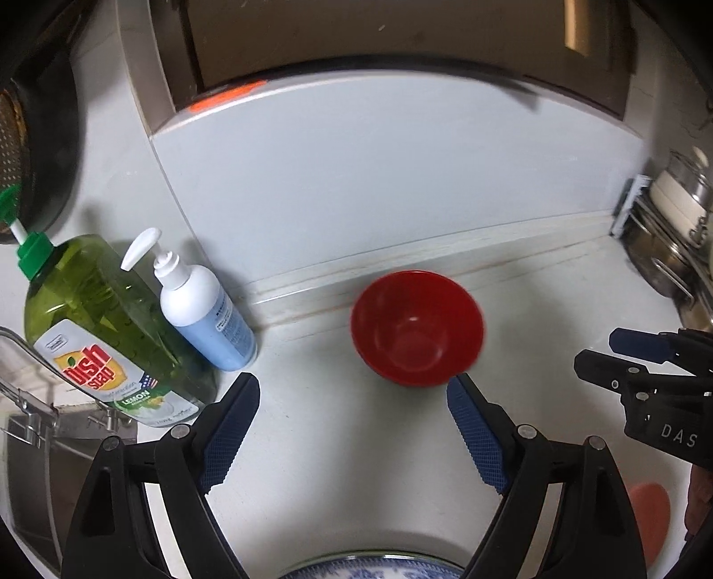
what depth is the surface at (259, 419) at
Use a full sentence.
Seen from the camera, the surface at (259, 419) lies at a depth of 0.241 meters.

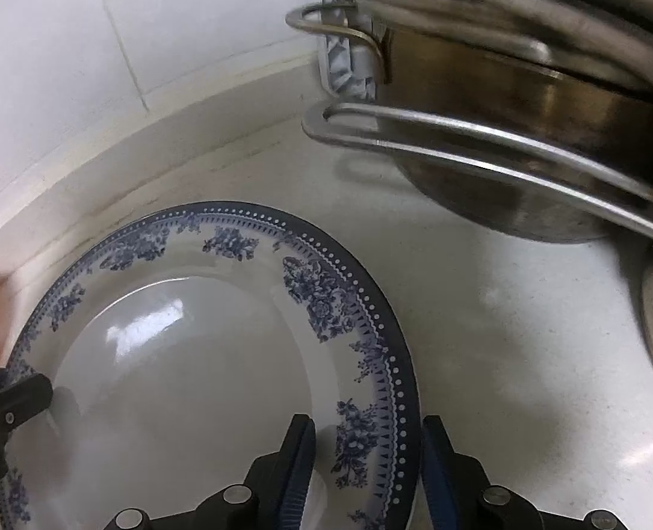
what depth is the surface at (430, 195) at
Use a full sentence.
Seen from the camera, the surface at (430, 195) lies at a depth of 0.191 meters.

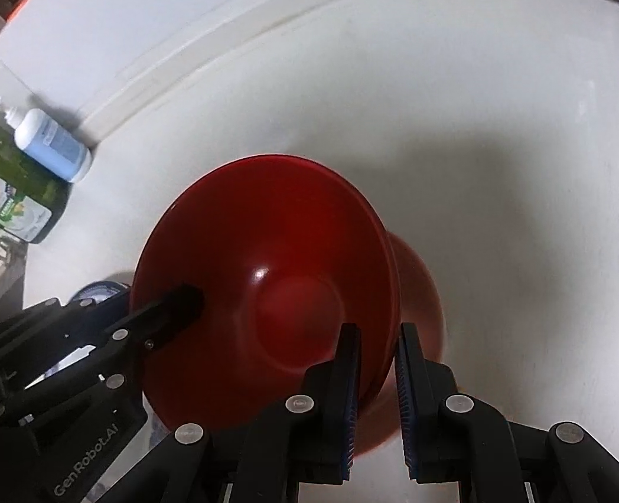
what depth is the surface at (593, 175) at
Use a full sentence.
Seen from the camera, the surface at (593, 175) lies at a depth of 0.196 meters.

